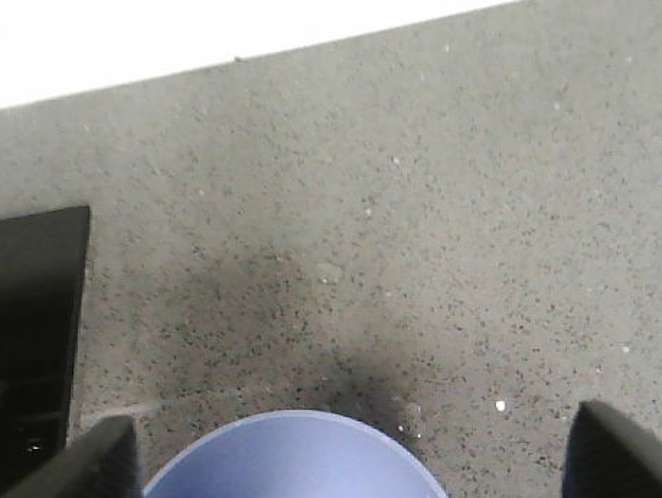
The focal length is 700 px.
(1) Find out if pixel <420, 306> is farther than 0.18 meters from the camera
Solution: yep
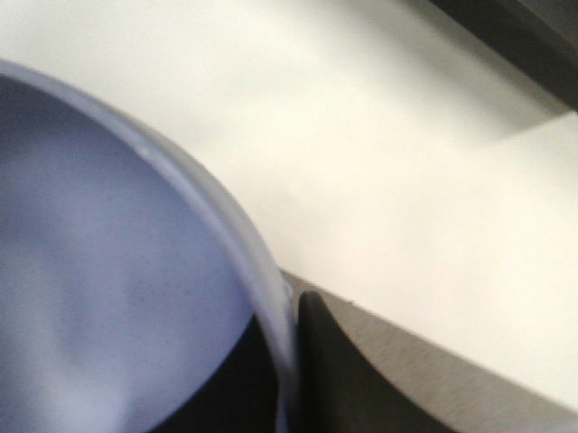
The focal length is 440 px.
(2) Find out if pixel <413, 23> is farther than 0.45 meters from the camera
Solution: nope
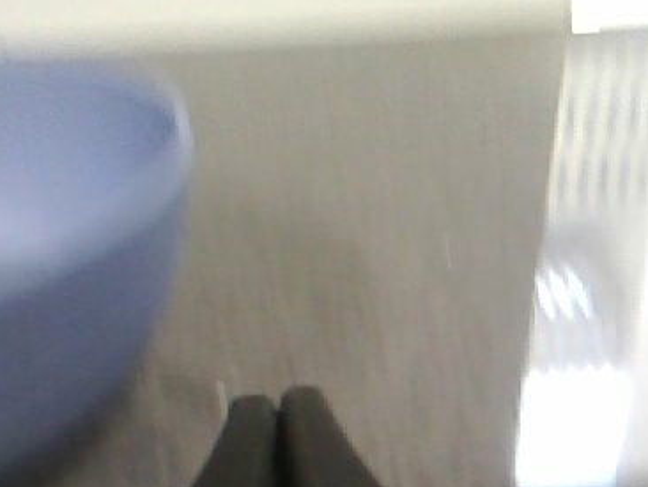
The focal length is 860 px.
(3) Find out if pixel <177, 195> is farther than 0.4 meters from the camera
Solution: nope
